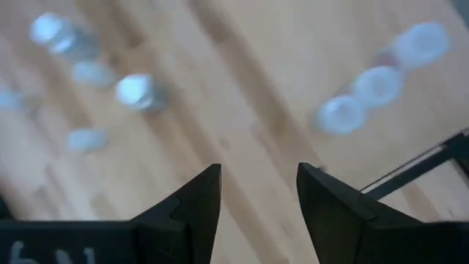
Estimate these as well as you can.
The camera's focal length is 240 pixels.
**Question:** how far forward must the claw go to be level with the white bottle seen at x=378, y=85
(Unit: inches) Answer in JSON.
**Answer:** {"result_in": 11.4}

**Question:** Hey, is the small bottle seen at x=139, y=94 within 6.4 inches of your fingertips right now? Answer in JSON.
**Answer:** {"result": false}

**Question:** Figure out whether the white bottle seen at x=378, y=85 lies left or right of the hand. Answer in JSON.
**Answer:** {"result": "right"}

